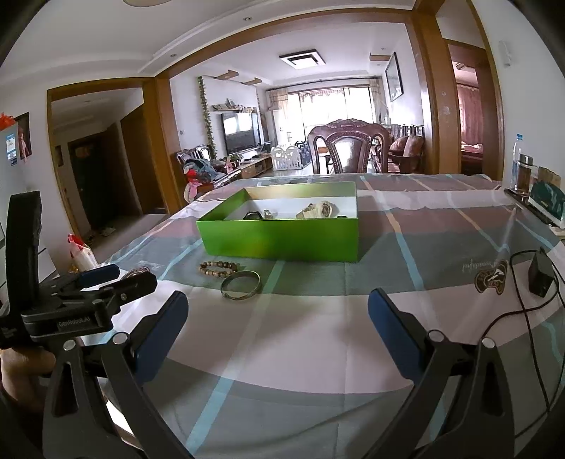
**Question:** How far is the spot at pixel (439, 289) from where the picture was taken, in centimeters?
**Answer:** It's roughly 22.2 cm from the lens.

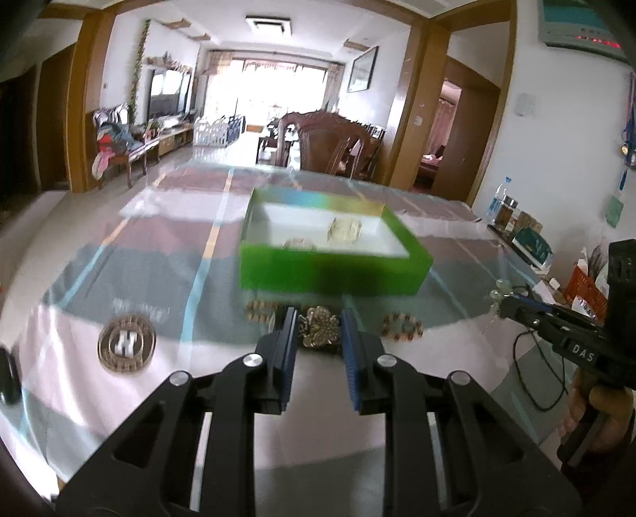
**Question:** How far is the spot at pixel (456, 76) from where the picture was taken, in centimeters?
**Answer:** It's roughly 227.6 cm from the lens.

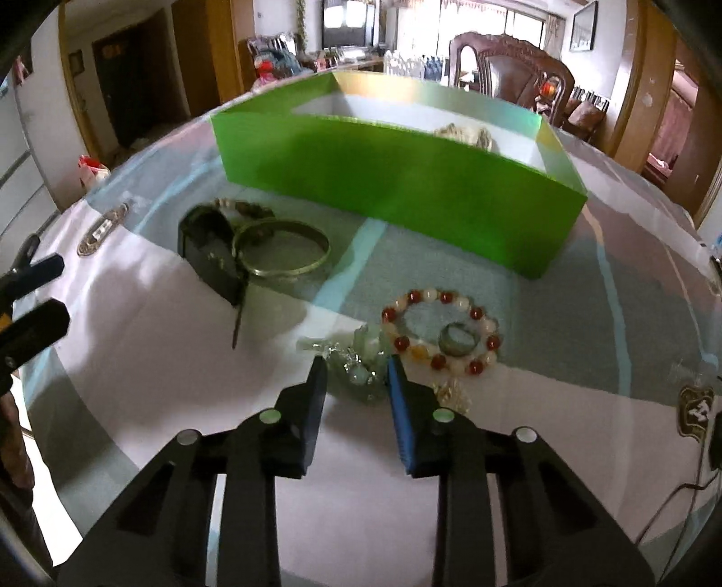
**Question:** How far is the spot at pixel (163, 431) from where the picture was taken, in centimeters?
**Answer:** It's roughly 10.4 cm from the lens.

